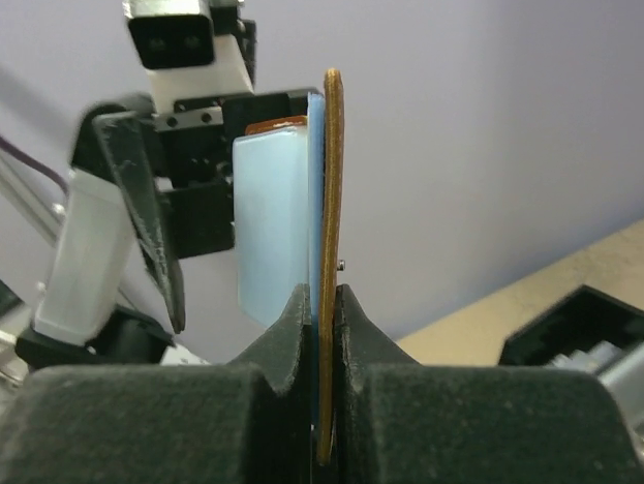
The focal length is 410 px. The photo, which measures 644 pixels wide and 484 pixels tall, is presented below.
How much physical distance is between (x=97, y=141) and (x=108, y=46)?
35.7 cm

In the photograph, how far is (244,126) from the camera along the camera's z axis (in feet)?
0.809

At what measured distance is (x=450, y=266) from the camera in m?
0.764

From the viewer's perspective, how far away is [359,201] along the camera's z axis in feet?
2.299

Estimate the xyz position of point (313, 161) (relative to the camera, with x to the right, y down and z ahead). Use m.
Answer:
(-0.002, -0.021, 0.109)

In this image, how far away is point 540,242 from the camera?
2.491 feet

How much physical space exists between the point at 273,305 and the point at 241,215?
0.052 metres

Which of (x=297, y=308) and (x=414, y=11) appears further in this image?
(x=414, y=11)

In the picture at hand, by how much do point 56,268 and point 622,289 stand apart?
75.1 cm

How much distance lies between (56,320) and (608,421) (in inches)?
17.61

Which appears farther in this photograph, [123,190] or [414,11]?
[414,11]

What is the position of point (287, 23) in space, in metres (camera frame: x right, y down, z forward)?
(-0.049, -0.315, 0.586)

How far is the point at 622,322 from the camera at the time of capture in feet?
1.698

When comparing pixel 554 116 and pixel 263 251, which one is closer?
pixel 263 251

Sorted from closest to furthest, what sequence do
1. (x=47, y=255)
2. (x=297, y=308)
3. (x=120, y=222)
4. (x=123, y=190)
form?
1. (x=297, y=308)
2. (x=123, y=190)
3. (x=120, y=222)
4. (x=47, y=255)

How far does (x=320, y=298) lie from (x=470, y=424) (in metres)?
0.081

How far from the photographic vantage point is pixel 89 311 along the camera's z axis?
382 mm

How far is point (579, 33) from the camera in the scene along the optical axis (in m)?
0.624

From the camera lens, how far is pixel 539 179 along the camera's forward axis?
0.713 meters

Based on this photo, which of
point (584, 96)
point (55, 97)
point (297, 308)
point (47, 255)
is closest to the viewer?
point (297, 308)

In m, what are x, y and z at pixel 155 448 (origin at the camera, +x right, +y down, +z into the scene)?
(-0.013, 0.016, 0.031)

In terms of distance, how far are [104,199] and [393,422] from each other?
1.172 ft

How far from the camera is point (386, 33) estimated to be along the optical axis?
60.2cm
